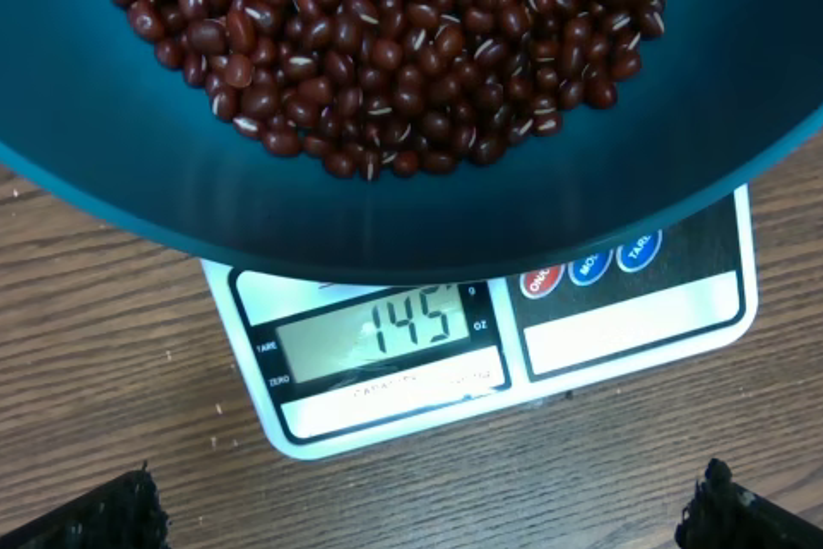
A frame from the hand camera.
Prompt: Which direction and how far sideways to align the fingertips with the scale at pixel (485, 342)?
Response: right by 1.5 centimetres

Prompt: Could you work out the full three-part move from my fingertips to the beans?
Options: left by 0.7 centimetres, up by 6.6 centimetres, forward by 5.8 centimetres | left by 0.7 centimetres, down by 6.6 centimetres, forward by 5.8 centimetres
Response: left by 0.7 centimetres, up by 6.6 centimetres, forward by 5.8 centimetres

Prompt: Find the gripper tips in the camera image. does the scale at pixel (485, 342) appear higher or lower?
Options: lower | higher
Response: higher

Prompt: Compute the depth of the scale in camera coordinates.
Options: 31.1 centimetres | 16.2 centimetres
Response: 16.2 centimetres

